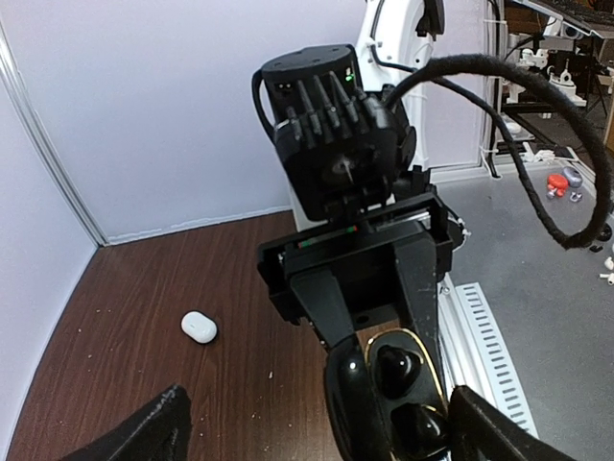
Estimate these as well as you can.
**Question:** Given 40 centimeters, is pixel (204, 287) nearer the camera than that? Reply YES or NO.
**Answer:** NO

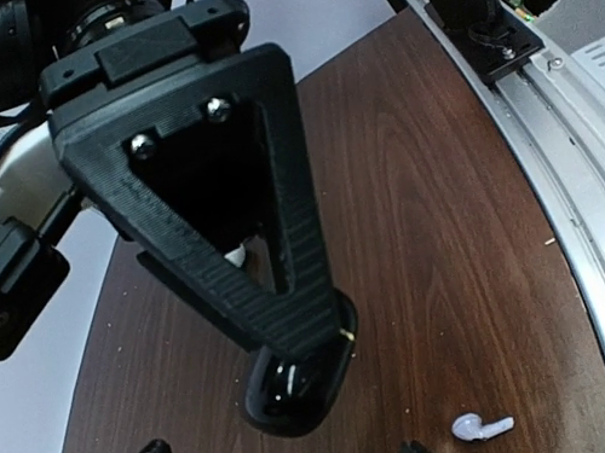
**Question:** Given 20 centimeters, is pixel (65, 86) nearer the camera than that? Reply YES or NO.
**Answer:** YES

